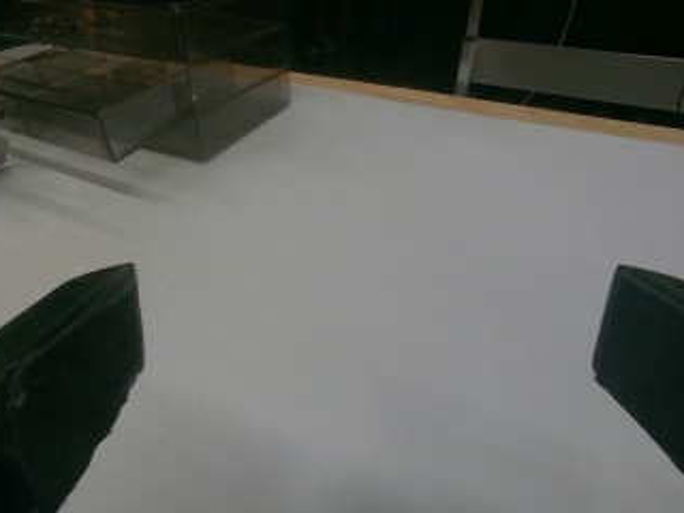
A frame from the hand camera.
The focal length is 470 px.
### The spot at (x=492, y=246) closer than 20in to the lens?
yes

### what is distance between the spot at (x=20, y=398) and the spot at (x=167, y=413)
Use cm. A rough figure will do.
14cm

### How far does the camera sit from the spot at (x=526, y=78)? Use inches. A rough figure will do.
52in

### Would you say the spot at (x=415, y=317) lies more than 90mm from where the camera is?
yes

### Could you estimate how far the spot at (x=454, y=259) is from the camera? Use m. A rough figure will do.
0.26m

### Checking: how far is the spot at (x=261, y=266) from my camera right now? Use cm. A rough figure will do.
25cm

